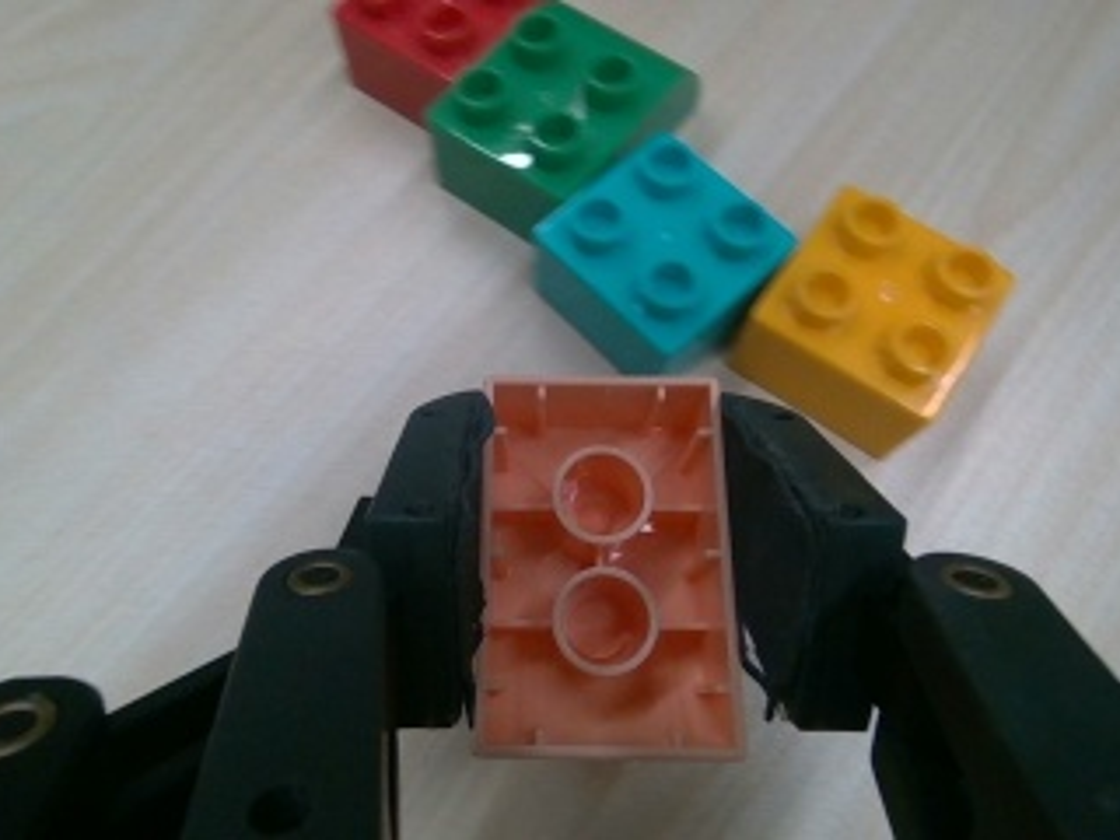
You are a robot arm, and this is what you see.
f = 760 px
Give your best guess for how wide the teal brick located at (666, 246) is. 3.5 centimeters
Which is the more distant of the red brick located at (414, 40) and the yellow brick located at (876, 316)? The red brick
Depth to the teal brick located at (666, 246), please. 12.4 centimeters
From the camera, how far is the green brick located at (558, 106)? 13.3 centimeters
